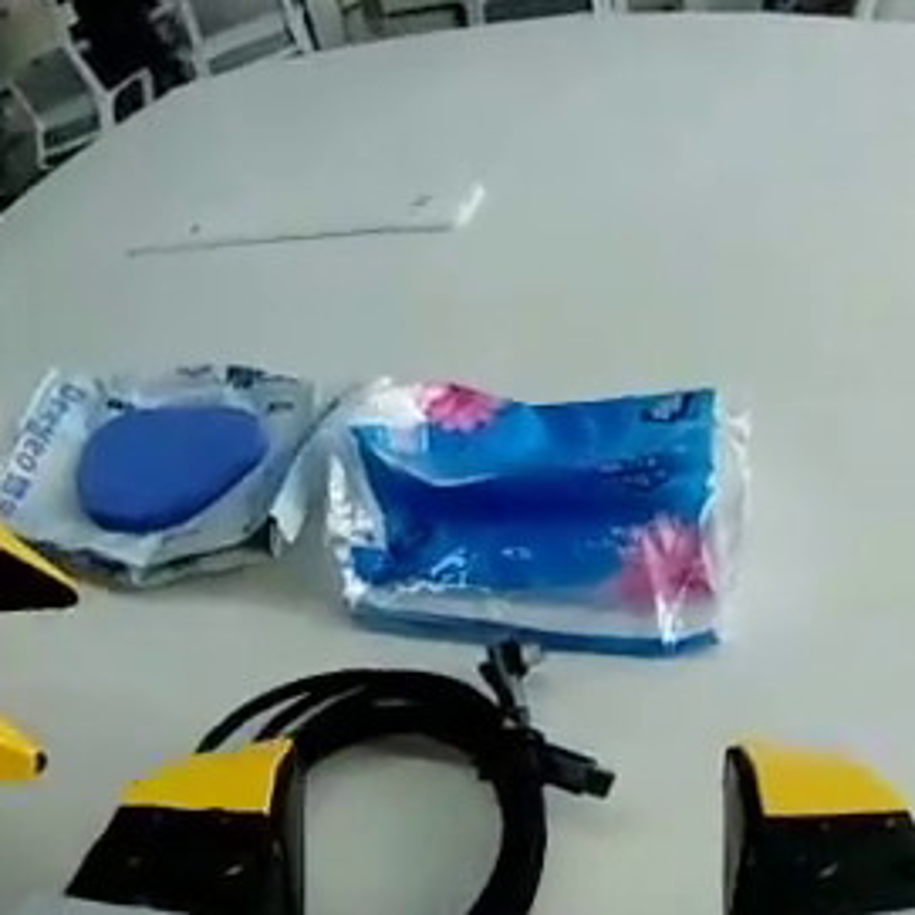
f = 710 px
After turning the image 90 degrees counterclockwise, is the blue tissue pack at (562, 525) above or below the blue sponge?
above

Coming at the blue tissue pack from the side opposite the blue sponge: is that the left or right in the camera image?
right

